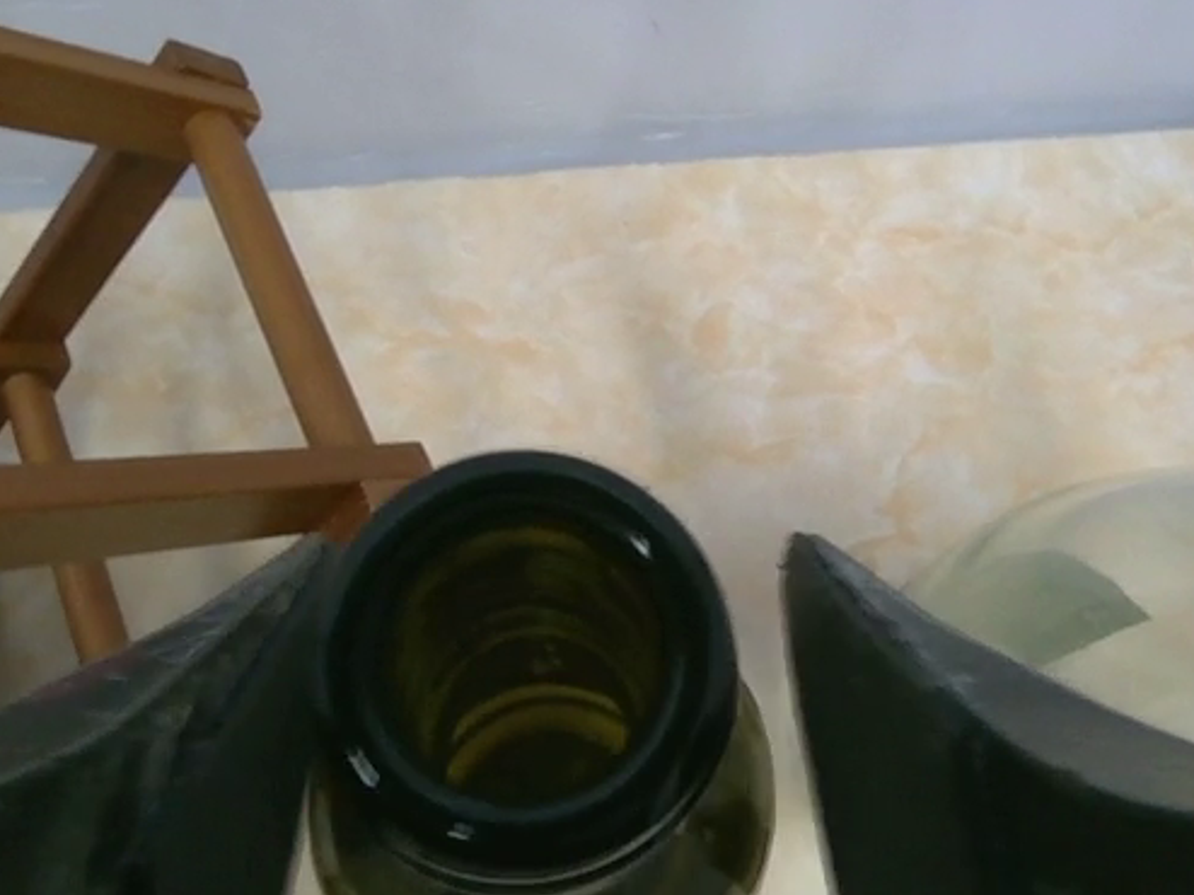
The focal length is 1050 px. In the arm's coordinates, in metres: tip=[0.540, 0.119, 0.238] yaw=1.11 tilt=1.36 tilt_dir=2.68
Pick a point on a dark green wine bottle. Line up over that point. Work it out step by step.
Dark green wine bottle: pixel (503, 581)
Spot straight below the gripper: (565, 557)
Offset right in the picture ≈ -0.008 m
Offset up in the picture ≈ -0.009 m
Picture right, in the arm's axes = (cos(yaw), sin(yaw)) = (cos(1.11), sin(1.11)) = (0.445, 0.896)
Picture up, in the arm's axes = (-sin(yaw), cos(yaw)) = (-0.896, 0.445)
Move = offset right × picture right + offset up × picture up = -0.008 × (0.445, 0.896) + (-0.009) × (-0.896, 0.445) = (0.005, -0.011) m
Target = tip + move = (0.540, 0.119) + (0.005, -0.011) = (0.545, 0.108) m
Length of the move = √(0.005² + (-0.011)²) = 0.012 m
Already lined up (within 0.02 m)? 0.012 < 0.02, so yes
